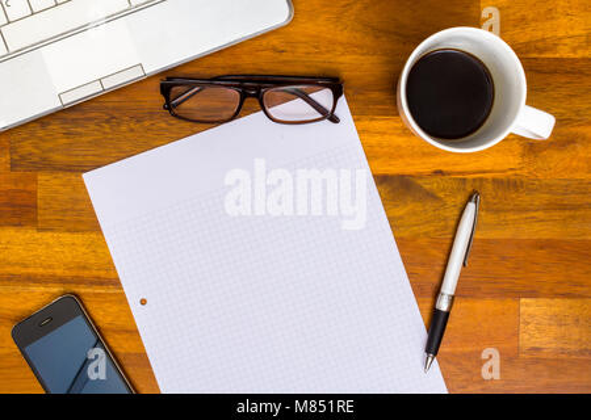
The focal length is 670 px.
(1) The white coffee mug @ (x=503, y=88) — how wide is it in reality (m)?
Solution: Around 0.083 m.
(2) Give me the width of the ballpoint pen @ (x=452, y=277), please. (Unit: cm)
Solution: Around 1.0 cm.
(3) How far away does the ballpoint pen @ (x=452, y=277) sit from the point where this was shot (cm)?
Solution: Around 50.7 cm.
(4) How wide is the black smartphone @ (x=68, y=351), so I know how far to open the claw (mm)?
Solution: Around 63 mm.
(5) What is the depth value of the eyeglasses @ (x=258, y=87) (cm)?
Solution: Around 49.7 cm.
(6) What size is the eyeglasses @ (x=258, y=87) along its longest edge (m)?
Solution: Around 0.133 m.
